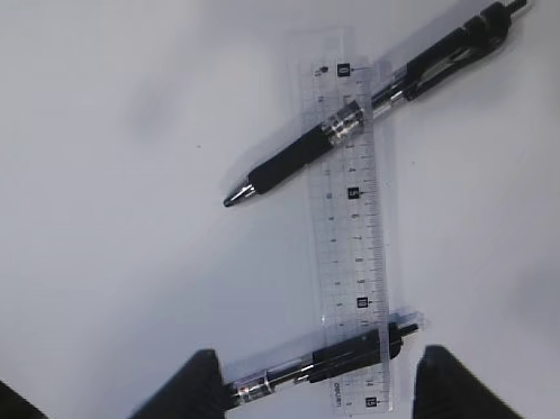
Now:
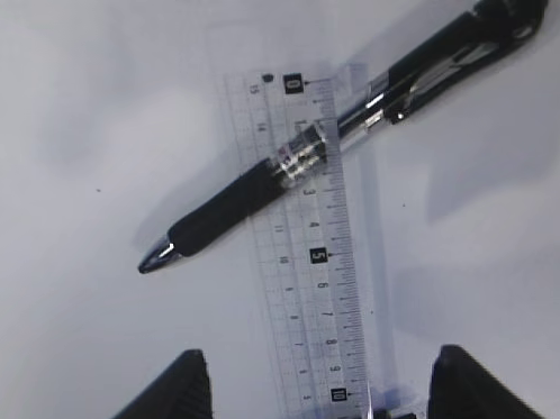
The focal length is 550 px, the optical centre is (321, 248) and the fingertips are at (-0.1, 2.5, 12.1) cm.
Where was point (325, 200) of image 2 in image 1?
[360, 152]
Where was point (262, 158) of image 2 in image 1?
[319, 122]
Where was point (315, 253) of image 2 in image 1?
[351, 191]
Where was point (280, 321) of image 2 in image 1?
[323, 244]
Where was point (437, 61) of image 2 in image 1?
[439, 59]
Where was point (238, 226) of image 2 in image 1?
[299, 171]
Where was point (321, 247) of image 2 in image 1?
[355, 187]
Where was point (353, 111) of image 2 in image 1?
[383, 91]
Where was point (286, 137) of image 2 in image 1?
[336, 107]
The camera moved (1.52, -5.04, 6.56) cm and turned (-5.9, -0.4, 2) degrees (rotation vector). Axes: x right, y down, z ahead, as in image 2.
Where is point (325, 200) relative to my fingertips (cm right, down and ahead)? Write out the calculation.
Match in image 1: (360, 152)
Lens distortion: small
Corrected for the turn = (360, 152) rotated by (5.9, 0.4, -2) degrees = (360, 91)
Shift in y = 91 - 200 = -109 px
Pixels from centre = 91 - 248 = -157 px
Depth = (focal length · move down - pixels from centre · move ahead) / shift = (550 · (-5.04) - (-157) · 6.56) / (-109) = (-2772 - (-1029.92)) / (-109) = -1742.08 / (-109) = 16.0 cm
Right of the camera = (x - centre x) · depth / focal length = (325 - 321) · 16.0 / 550 = 0.1 cm
Down from the camera = (y - centre y) · depth / focal length = (200 - 248) · 16.0 / 550 = -1.4 cm
From the fingertips = (right, down, depth) - fingertips = (0.1, -1.4, 16.0) - (-0.1, 2.5, 12.1) = (0.2, -3.9, 3.9) cm
Would the fingertips close on that exact spot? no
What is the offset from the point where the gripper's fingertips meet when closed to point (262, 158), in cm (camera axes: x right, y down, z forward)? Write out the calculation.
Match in image 1: (319, 122)
Lens distortion: small
Corrected for the turn = (319, 122) rotated by (5.9, 0.4, -2) degrees = (317, 61)
Shift in y = 61 - 158 = -97 px
Pixels from centre = 61 - 248 = -187 px
Depth = (focal length · move down - pixels from centre · move ahead) / shift = (550 · (-5.04) - (-187) · 6.56) / (-97) = (-2772 - (-1226.72)) / (-97) = -1545.28 / (-97) = 15.9 cm
Right of the camera = (x - centre x) · depth / focal length = (262 - 321) · 15.9 / 550 = -1.7 cm
Down from the camera = (y - centre y) · depth / focal length = (158 - 248) · 15.9 / 550 = -2.6 cm
From the fingertips = (right, down, depth) - fingertips = (-1.7, -2.6, 15.9) - (-0.1, 2.5, 12.1) = (-1.6, -5.1, 3.8) cm
Would the fingertips close on that exact spot? no
